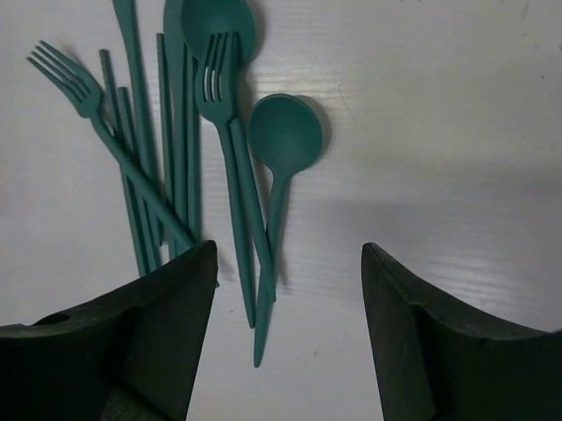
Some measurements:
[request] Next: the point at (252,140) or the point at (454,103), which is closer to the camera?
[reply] Of the point at (454,103) and the point at (252,140), the one nearer the lens is the point at (454,103).
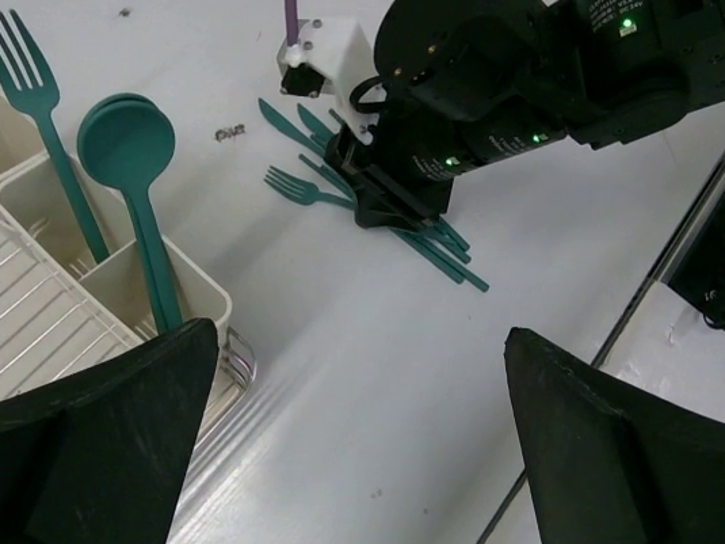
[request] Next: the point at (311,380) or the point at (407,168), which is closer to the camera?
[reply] Of the point at (407,168) and the point at (311,380), the one nearer the lens is the point at (407,168).
